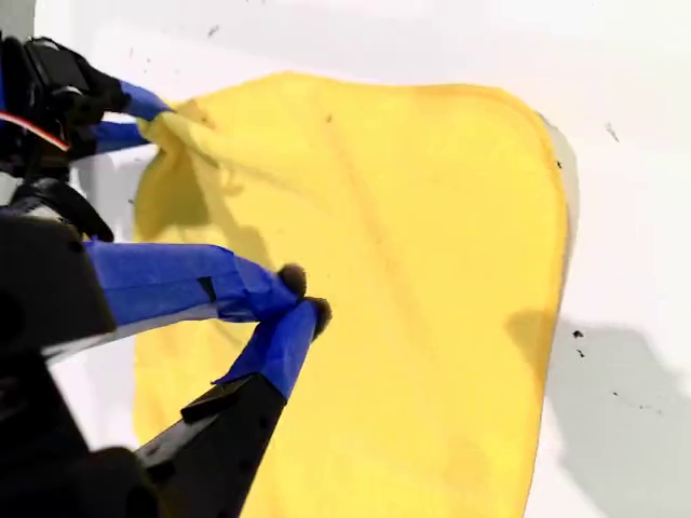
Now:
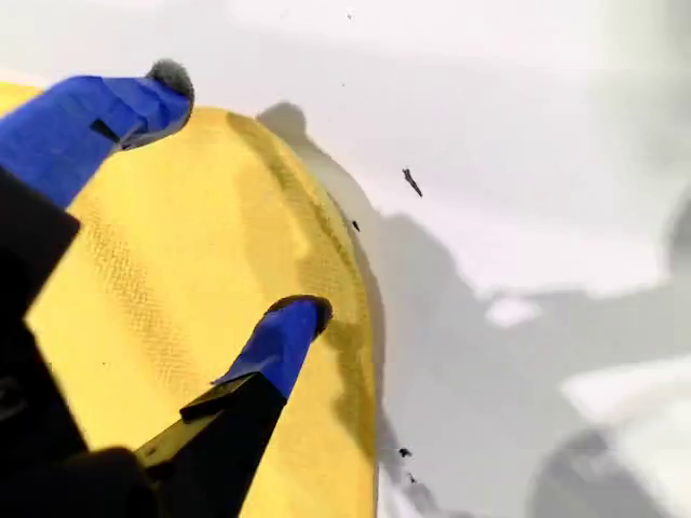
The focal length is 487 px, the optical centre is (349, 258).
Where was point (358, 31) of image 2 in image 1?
[586, 34]
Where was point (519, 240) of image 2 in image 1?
out of view
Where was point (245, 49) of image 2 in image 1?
[486, 47]
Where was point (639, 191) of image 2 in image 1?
out of view
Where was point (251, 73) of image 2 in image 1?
[487, 64]
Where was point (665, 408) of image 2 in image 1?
out of view
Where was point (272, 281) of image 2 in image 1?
[480, 219]
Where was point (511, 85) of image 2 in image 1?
out of view
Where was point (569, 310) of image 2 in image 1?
out of view
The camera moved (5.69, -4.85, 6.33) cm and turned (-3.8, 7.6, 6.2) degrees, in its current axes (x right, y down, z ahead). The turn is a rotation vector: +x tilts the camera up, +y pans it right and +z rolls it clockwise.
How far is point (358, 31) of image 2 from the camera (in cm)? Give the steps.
Same point in image 1: (586, 34)
Lens distortion: small
Without the rotation = (586, 34) rotated by (3.8, -7.6, -6.2) degrees = (491, -15)
Shift in x = 491 - 358 = 133 px
Pixels from centre = 491 - 349 = 142 px
Depth = (focal length · move right - pixels from centre · move ahead) / shift = (487 · 5.69 - 142 · 6.33) / 133 = (2771.03 - 898.86) / 133 = 1872.17 / 133 = 14.1 cm
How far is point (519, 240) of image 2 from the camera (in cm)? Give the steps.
Same point in image 1: out of view, so can't triangulate
Depth ≈ 13.2 cm
